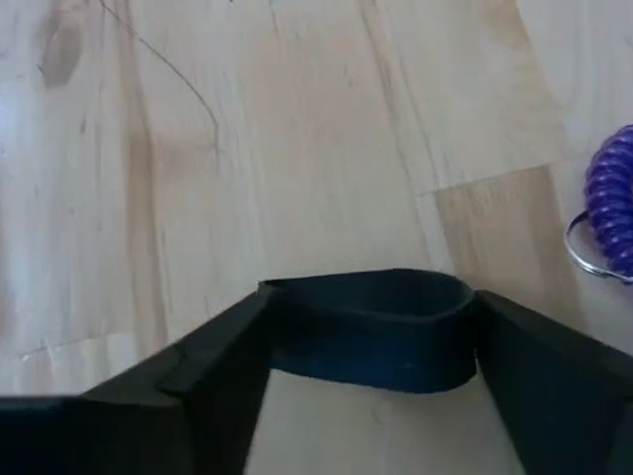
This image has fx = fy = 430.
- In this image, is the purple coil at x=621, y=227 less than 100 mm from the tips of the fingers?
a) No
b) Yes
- b
